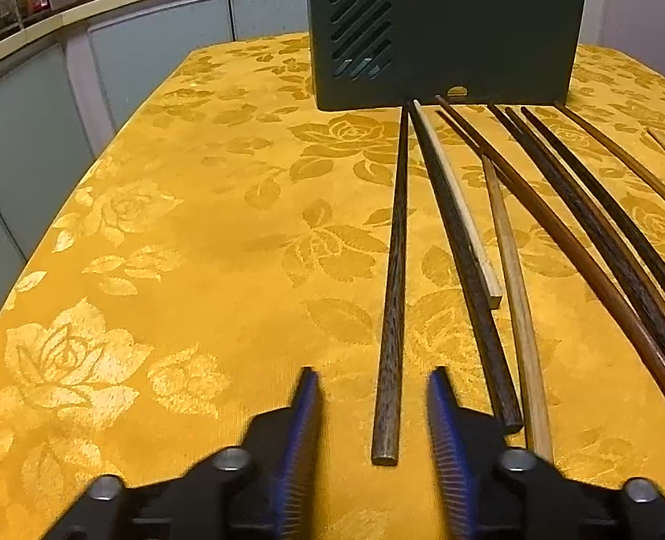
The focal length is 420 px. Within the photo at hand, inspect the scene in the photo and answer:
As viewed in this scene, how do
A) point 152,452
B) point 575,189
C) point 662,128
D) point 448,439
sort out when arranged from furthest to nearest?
point 662,128
point 575,189
point 152,452
point 448,439

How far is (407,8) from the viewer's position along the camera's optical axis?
0.24m

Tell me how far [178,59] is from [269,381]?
3.243ft

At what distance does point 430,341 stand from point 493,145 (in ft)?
0.52

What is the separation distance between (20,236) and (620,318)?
915mm

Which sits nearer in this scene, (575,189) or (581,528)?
(581,528)

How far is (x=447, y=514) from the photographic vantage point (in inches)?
3.84

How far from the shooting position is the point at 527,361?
12.7cm

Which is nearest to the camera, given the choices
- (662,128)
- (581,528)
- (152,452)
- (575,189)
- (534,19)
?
(581,528)

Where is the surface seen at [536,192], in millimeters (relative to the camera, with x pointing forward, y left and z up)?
(195, -103, 40)

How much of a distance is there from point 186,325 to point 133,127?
0.779 feet

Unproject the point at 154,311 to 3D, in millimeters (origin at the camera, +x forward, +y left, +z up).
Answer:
(161, 73, -16)

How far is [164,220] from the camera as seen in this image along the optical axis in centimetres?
20.7

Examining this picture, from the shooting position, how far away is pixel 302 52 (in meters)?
0.43

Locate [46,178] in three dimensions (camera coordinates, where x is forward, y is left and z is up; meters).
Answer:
(0.776, 0.648, 0.208)

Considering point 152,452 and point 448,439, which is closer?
point 448,439

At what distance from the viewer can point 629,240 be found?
0.558ft

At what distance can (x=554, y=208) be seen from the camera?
0.19 metres

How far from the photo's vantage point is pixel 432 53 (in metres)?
0.27

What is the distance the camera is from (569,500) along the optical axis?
2.30 inches

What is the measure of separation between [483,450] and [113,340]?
0.458 feet

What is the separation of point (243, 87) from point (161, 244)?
8.65 inches

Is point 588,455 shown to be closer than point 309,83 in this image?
Yes
